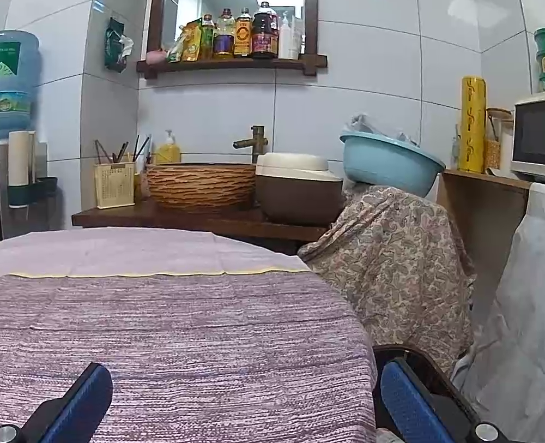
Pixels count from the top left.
Has pixel x=385, y=16 got more than 2 meters of space between it and the camera?
A: No
B: Yes
A
How far from the camera would you say pixel x=253, y=102 is?
A: 6.5 meters
B: 1.3 meters
C: 2.2 meters
D: 3.8 meters
B
How far from the camera would you say pixel x=133, y=123 is?
A: 0.9 meters
B: 2.0 meters
C: 1.3 meters
D: 0.6 meters
C
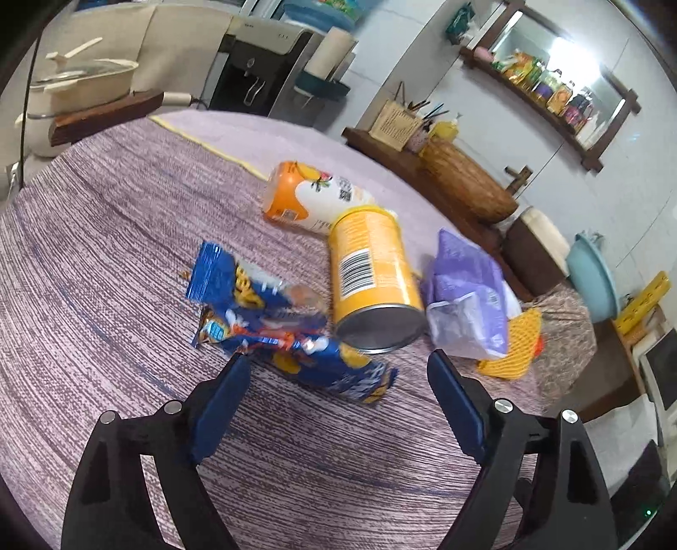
Has pixel x=465, y=387 got more than 0.19 meters of space between it and the camera?
A: Yes
B: No
B
How far from the camera would you say pixel x=289, y=210 is?
A: 0.3 meters
B: 0.2 meters
B
How far from the camera would you say pixel x=364, y=336 is? A rough figure will do.
0.2 meters
